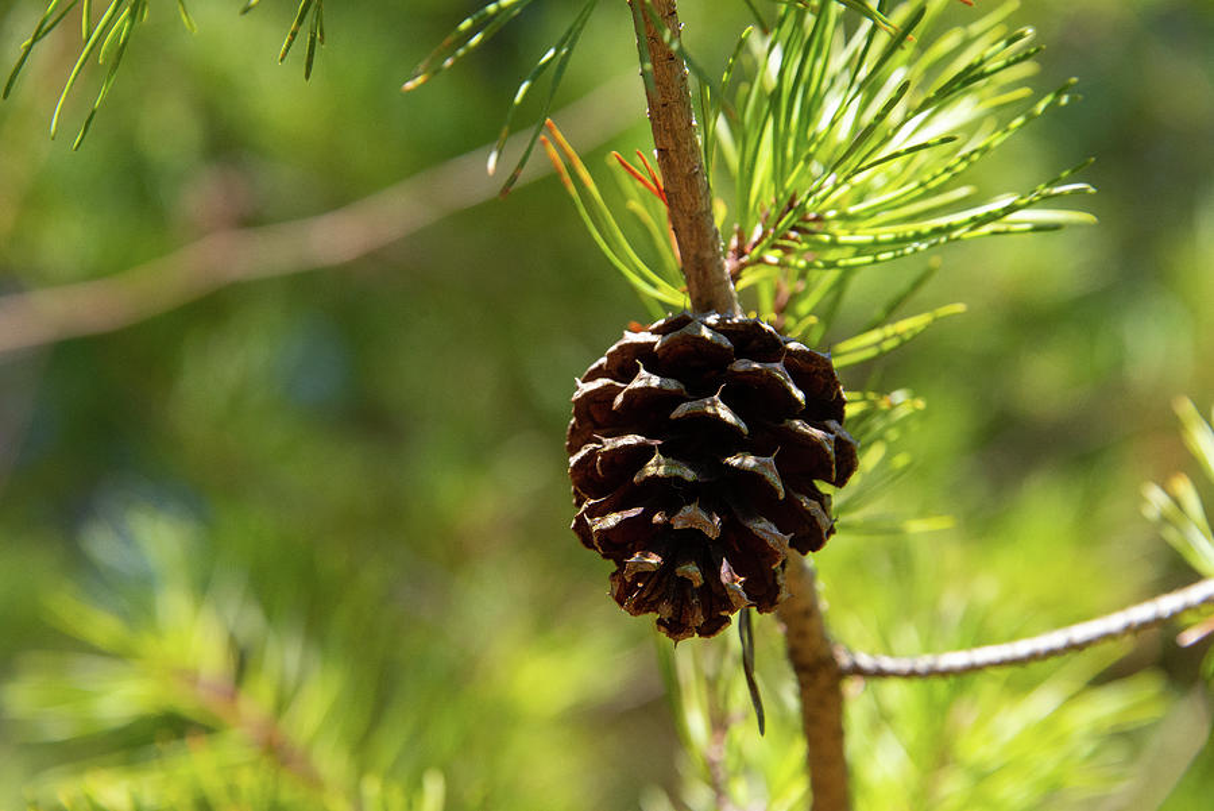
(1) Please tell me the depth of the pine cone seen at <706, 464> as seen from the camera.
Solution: 22.5 cm
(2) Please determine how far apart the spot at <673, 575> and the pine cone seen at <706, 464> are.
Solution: 1.8 cm
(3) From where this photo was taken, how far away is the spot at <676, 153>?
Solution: 22.2 cm
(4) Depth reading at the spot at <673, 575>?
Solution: 22.2 cm
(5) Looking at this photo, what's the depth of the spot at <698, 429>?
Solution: 23.0 cm
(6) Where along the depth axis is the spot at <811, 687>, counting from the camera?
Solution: 25.4 cm
